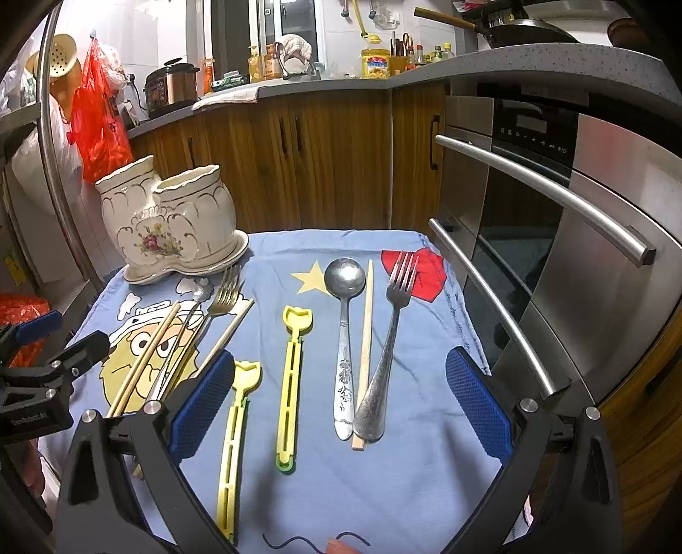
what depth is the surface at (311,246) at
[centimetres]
Depth: 31.3 centimetres.
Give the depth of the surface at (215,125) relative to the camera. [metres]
It's about 0.847 metres away.
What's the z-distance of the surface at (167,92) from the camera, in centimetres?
It's 76.8 centimetres away.
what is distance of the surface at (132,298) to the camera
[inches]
Looks like 10.0 inches.
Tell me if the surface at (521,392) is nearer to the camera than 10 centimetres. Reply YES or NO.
NO.
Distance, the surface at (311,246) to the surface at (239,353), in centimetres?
It comes to 16.0 centimetres.
